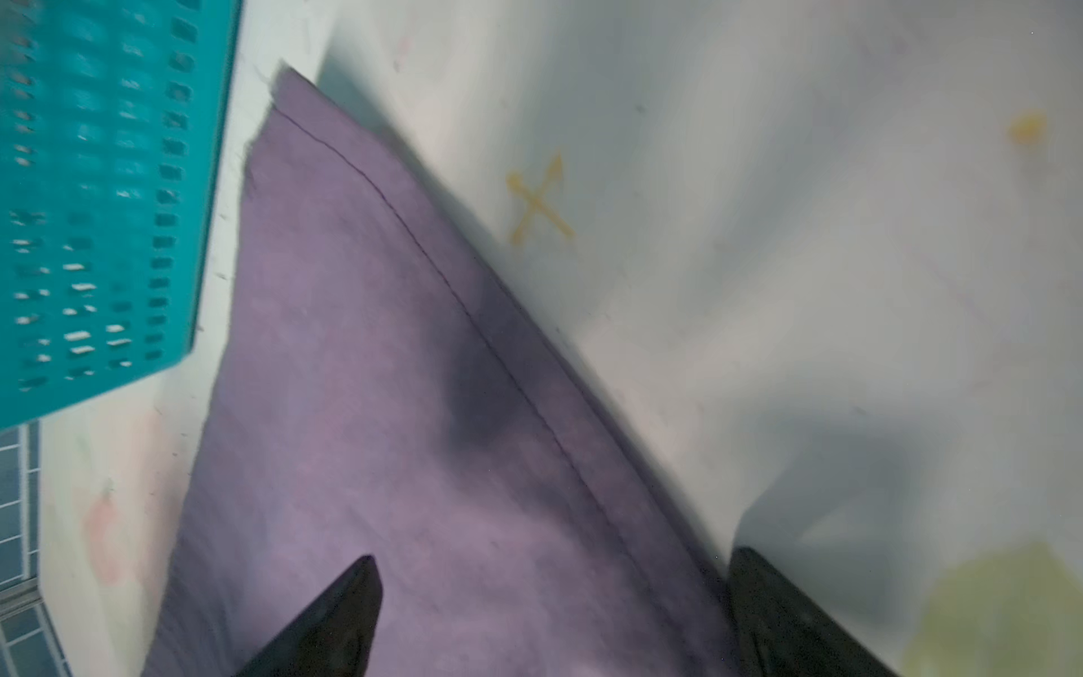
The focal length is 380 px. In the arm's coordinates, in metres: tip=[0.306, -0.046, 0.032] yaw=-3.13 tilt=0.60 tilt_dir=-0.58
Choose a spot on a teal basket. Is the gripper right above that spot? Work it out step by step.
Teal basket: pixel (114, 83)
Spot straight below the gripper: (583, 517)
Offset right in the picture ≈ -0.176 m
Offset up in the picture ≈ 0.134 m
Picture right, in the arm's axes = (cos(yaw), sin(yaw)) = (cos(-3.13), sin(-3.13)) = (-1.000, -0.012)
Picture up, in the arm's axes = (-sin(yaw), cos(yaw)) = (0.012, -1.000)
Move = offset right · picture right + offset up · picture up = -0.176 · (-1.000, -0.012) + 0.134 · (0.012, -1.000) = (0.178, -0.132) m
New position = tip + move = (0.306, -0.046) + (0.178, -0.132) = (0.484, -0.178) m
Distance to move = √(0.178² + (-0.132)²) = 0.222 m
Lined up (within 0.02 m)? 0.222 ≥ 0.02, so no
